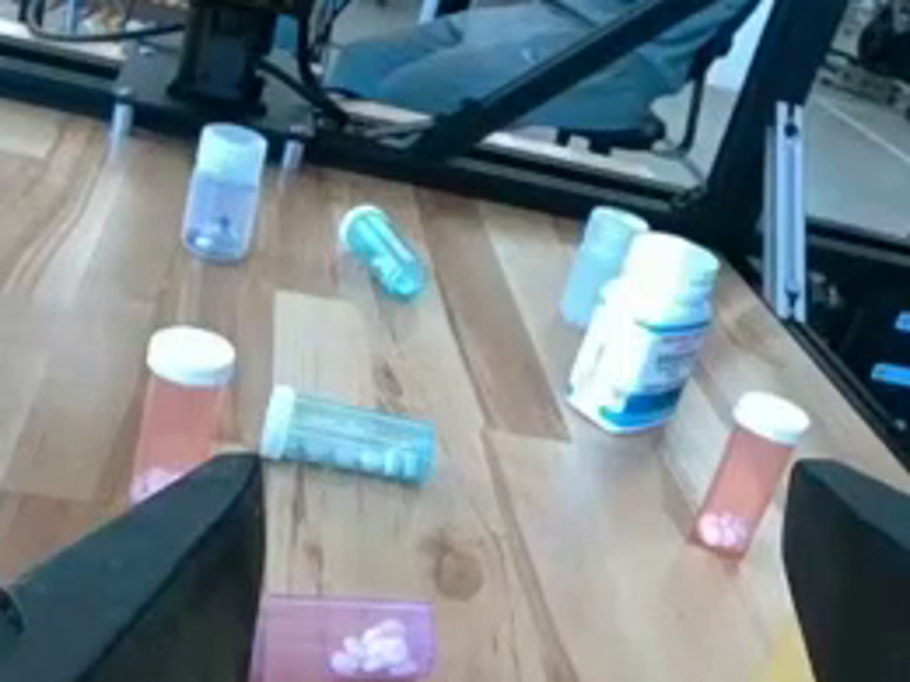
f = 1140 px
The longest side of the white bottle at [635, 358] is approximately 0.09 m.
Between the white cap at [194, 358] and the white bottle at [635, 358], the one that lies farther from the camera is the white bottle.
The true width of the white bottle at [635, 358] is 0.05 m.
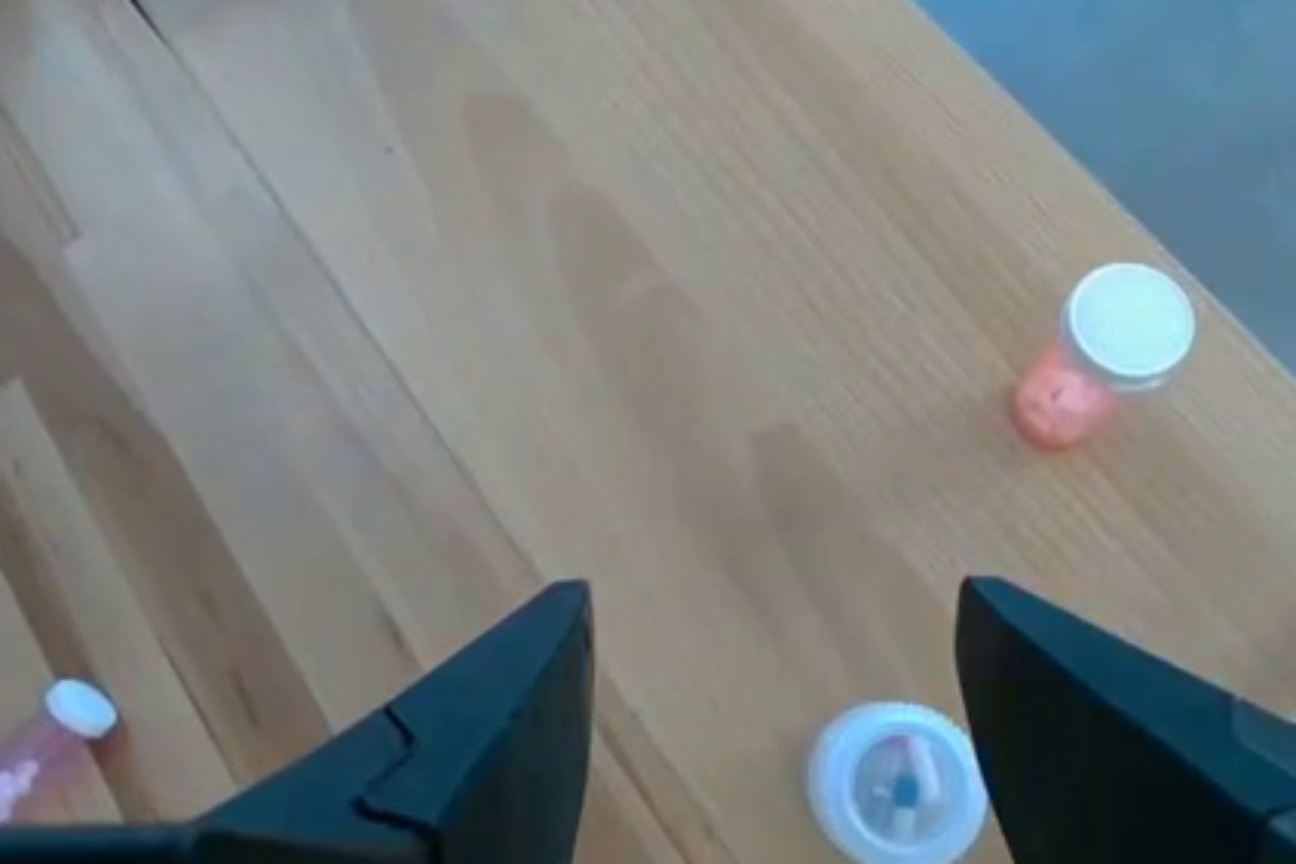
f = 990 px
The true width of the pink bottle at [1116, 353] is 0.02 m.
